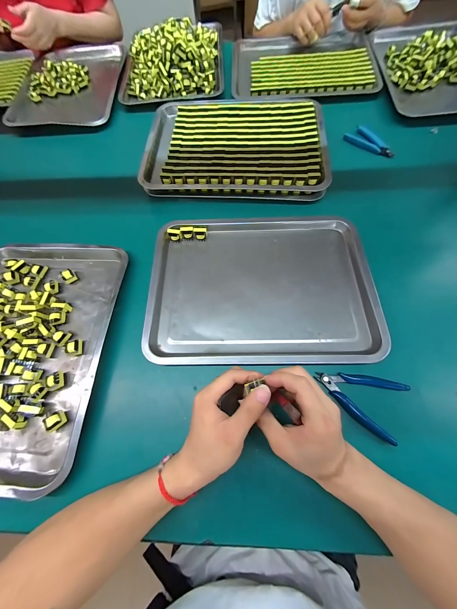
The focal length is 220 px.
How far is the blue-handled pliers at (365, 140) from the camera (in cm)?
51.4
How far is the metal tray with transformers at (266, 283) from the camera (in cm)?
39.2
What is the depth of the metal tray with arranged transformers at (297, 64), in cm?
63.0
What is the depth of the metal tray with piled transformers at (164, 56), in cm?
63.9
